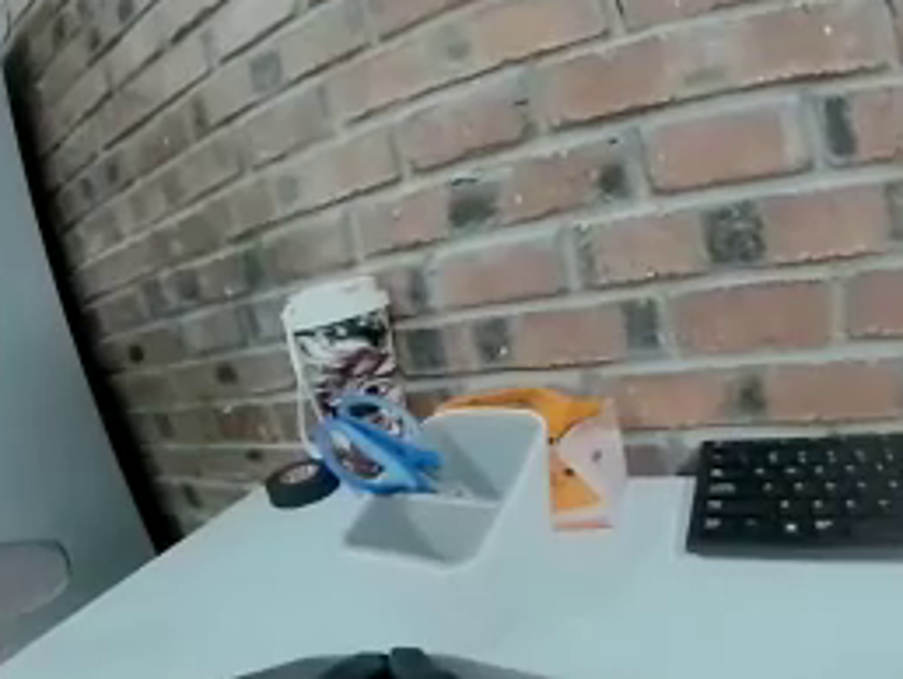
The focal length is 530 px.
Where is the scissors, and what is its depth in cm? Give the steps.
Pixel: (376, 453)
Edges: (337, 409), (421, 493)
Apparent size = sqrt((421 - 337)**2 + (493 - 409)**2) = 119 px
Real size ~ 7.3 cm
Depth = focal length * real size / apparent size = 530 * 7.3 / 119 = 32.5 cm
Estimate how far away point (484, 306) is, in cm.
42.5
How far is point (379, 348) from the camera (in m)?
0.43
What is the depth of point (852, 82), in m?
0.24
